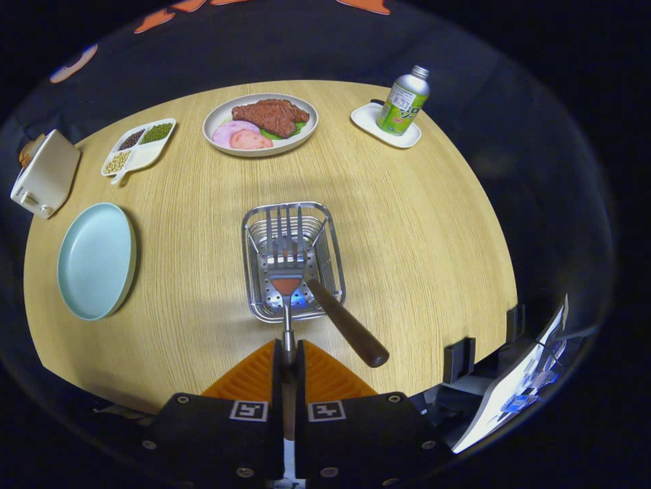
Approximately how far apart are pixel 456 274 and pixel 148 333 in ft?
1.555

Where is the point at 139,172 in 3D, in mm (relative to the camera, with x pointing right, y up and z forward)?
(-343, 167, 289)

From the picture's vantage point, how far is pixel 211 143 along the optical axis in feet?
0.973

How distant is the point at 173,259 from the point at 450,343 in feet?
1.434

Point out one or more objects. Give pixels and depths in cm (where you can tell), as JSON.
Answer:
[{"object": "wire cutlery holder", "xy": [332, 253]}, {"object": "brown wooden handle", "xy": [350, 329], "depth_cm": 11.8}, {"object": "green bottle", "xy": [405, 101], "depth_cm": 29.2}, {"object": "round wooden table", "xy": [421, 244], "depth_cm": 31.0}, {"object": "metal fork", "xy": [286, 261]}, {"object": "light blue plate", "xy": [97, 260]}]

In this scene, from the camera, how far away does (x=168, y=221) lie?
27.2cm

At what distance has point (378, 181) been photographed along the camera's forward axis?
0.335 m

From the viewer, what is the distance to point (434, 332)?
27.4 cm

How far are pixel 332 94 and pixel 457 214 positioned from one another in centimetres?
41.0

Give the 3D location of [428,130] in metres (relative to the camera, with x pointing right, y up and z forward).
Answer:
(0.257, 0.311, 0.423)

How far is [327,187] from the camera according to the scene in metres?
0.319

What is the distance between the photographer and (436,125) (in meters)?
0.442

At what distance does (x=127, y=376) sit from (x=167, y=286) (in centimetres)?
21.1

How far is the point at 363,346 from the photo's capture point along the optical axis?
10.2 centimetres

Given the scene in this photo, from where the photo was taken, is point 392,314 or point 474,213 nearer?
point 392,314

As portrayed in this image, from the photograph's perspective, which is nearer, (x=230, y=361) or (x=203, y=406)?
(x=203, y=406)

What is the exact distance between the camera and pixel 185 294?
0.807 ft

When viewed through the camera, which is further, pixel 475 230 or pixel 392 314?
pixel 475 230
